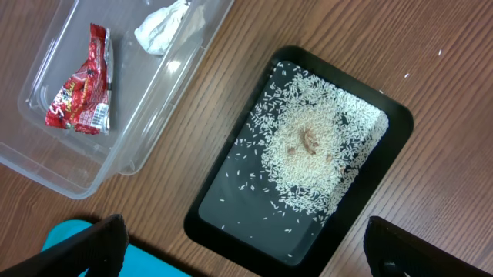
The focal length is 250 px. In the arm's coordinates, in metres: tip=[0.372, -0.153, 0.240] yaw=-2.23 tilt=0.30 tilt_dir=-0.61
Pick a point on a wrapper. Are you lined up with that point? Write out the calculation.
Wrapper: pixel (77, 85)
Where the gripper would land: (248, 139)
Error right in the image ≈ -0.204 m
Error up in the image ≈ 0.069 m
Image right, in the arm's axes = (cos(yaw), sin(yaw)) = (cos(-2.23), sin(-2.23)) = (-0.612, -0.790)
Image up, in the arm's axes = (-sin(yaw), cos(yaw)) = (0.790, -0.612)
Move = error right × image right + error up × image up = -0.204 × (-0.612, -0.790) + 0.069 × (0.790, -0.612) = (0.179, 0.119) m
Goal = tip + move = (0.372, -0.153) + (0.179, 0.119) = (0.551, -0.034) m
Distance to move = √(0.179² + 0.119²) = 0.215 m
Lined up (within 0.02 m)? 0.215 ≥ 0.02, so no
